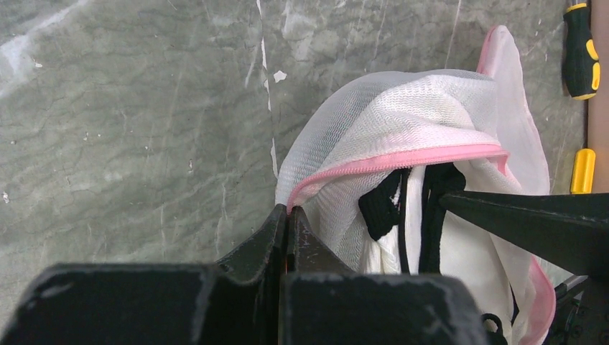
### I want to know how far the spot at (358, 52) is from the camera. Give it in centimetres. Leave out the unit.
21.4

### depth check: the spot at (53, 180) vs the spot at (450, 229), which is farther
spot at (450, 229)

### Depth of the spot at (110, 75) from the viewer, in centimetres? Leave out the unit.
14.5

